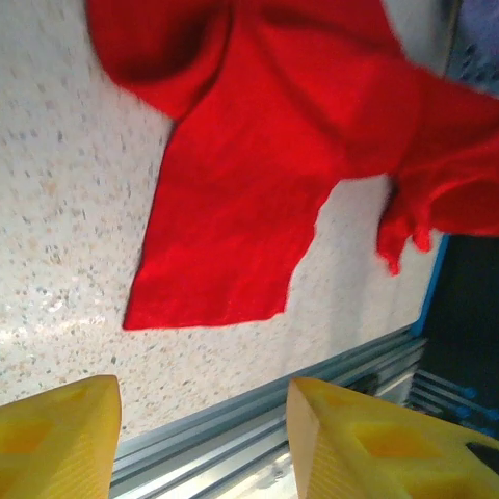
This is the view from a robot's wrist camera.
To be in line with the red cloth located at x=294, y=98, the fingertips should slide six centimetres right.
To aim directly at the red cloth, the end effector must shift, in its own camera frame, up.
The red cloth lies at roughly twenty-seven centimetres from the camera.
